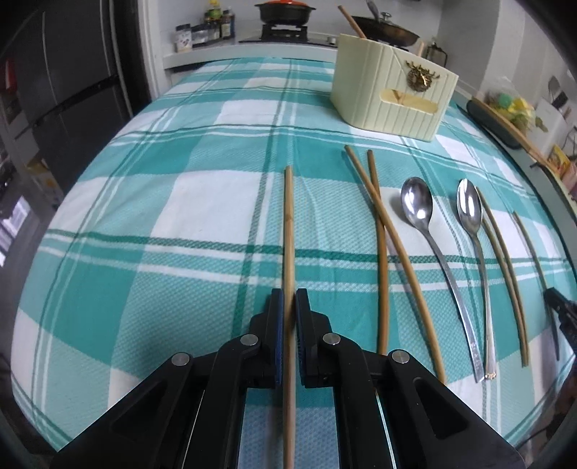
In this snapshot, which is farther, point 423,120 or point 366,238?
point 423,120

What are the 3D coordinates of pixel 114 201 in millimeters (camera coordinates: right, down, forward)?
(-166, -36, 167)

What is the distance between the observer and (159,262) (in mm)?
136

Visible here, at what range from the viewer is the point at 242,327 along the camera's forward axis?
0.116 metres

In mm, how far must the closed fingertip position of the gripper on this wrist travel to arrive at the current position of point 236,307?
31

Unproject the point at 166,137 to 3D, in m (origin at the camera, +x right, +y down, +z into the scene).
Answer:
(-0.151, -0.127, 0.230)

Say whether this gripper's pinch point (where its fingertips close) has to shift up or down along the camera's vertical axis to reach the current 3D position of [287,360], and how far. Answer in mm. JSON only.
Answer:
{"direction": "down", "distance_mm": 30}

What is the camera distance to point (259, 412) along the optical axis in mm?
88

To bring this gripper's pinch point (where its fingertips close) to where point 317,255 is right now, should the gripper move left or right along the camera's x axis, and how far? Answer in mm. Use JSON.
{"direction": "right", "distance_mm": 20}

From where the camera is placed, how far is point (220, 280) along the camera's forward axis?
13.3 cm

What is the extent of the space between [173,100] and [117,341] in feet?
1.299

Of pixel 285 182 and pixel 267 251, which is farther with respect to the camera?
pixel 285 182

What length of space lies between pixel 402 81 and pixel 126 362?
0.374 meters

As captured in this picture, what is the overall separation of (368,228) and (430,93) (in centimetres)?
22.8

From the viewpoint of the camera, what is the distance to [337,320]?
0.122m

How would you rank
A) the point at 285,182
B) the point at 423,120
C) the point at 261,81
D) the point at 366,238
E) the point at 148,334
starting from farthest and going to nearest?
the point at 261,81
the point at 423,120
the point at 285,182
the point at 366,238
the point at 148,334

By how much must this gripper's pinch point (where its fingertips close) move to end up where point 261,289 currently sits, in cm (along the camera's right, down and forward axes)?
(-1.5, -0.4, 0.0)

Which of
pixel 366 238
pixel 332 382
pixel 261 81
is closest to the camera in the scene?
pixel 332 382

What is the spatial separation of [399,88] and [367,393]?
303 millimetres

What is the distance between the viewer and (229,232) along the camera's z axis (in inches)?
6.05

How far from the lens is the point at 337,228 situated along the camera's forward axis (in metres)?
0.161

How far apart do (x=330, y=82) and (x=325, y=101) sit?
0.146 m

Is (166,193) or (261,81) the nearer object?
(166,193)

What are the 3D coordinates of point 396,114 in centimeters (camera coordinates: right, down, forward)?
(14.6, -16.6, 23.7)

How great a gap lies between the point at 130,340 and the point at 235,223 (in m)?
0.110

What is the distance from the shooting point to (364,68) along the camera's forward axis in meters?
0.194

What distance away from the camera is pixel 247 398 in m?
0.093
